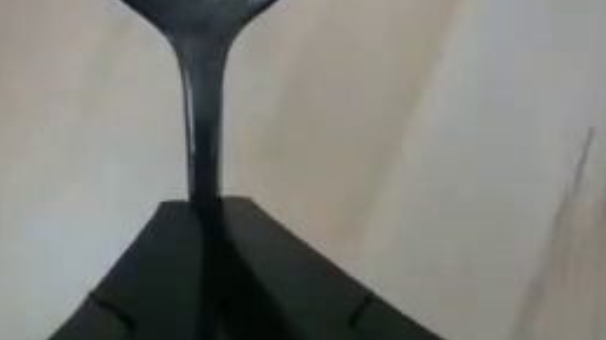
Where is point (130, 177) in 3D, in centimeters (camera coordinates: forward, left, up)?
(20.9, 4.8, -0.2)

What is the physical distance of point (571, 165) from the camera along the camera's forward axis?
221 mm

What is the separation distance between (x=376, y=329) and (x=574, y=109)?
16.8 cm

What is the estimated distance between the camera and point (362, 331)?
7.2cm

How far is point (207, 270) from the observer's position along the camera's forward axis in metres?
0.086

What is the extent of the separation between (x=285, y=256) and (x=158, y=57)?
14.0cm

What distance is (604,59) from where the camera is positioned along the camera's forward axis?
22.7 cm

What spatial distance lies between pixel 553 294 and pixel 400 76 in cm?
6.8

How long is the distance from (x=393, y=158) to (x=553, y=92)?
4.7cm

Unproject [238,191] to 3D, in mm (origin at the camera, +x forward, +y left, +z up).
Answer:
(212, 18, -6)

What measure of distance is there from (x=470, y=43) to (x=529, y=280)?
0.215ft

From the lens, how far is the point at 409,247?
0.701 feet

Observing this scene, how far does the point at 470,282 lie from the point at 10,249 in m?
0.123

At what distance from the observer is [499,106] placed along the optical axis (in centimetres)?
22.2

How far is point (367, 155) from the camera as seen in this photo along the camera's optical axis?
0.216 meters

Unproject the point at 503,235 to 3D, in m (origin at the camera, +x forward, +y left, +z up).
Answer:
(0.216, -0.051, -0.017)

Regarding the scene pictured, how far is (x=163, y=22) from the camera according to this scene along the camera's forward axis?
10.6 centimetres

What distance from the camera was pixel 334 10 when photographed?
22.3 cm
